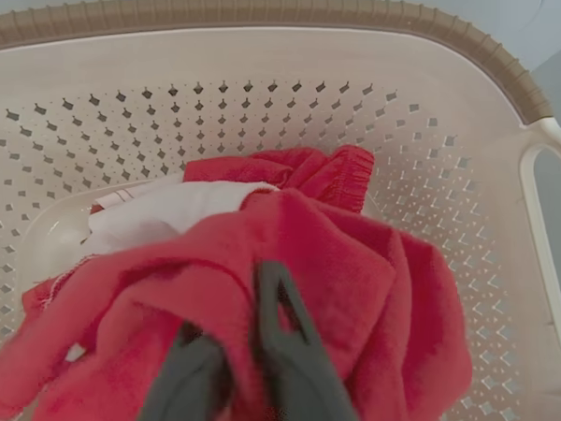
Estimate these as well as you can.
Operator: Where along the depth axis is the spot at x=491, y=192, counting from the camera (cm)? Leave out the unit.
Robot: 23.6
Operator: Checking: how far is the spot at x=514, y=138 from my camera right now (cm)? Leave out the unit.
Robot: 22.2
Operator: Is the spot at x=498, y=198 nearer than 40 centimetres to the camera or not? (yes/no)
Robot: Yes
